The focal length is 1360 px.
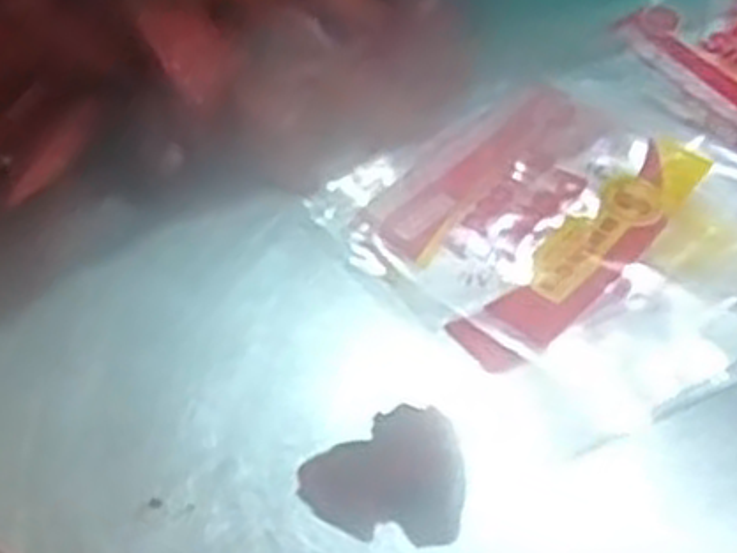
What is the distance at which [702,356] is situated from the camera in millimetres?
591

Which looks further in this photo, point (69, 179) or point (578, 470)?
point (69, 179)

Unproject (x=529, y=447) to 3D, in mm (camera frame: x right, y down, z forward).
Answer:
(65, 69, 560)

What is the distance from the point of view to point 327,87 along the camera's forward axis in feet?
2.271

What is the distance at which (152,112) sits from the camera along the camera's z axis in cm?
65.7

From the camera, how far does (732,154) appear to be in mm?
668

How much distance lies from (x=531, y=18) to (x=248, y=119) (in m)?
0.193

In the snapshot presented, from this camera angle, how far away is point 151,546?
20.97 inches

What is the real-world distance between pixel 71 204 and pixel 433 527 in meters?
0.248

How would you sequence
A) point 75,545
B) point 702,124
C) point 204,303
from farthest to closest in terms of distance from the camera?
point 702,124 > point 204,303 > point 75,545

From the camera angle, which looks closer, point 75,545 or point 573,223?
point 75,545

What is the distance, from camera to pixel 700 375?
584 millimetres

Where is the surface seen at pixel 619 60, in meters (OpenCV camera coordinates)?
(0.137, -0.118, 0.744)

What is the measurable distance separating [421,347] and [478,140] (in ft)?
0.454

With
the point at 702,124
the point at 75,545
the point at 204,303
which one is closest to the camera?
the point at 75,545

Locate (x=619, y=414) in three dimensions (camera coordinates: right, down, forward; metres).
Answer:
(0.104, 0.057, 0.572)

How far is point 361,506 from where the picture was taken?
1.776ft

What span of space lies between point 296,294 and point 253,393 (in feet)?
0.189

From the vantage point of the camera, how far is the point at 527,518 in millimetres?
541

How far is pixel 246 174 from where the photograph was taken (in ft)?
2.187

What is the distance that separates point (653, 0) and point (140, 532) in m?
0.438

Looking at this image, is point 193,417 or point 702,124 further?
point 702,124

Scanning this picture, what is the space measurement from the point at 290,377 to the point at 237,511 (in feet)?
0.224
